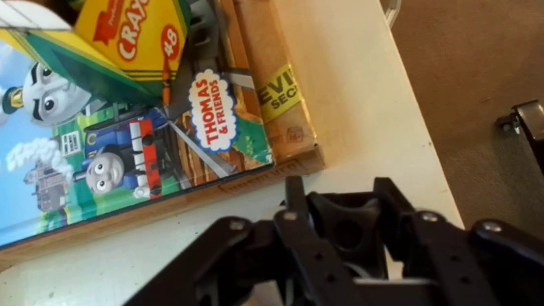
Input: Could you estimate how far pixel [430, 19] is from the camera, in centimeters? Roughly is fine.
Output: 142 centimeters
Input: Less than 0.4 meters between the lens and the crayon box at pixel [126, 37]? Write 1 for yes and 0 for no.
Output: 1
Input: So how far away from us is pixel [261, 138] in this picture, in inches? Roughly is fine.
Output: 9 inches
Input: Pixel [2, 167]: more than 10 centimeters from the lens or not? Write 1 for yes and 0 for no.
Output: 1
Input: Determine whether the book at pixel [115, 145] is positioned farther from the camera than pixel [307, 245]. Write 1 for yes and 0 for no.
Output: 1
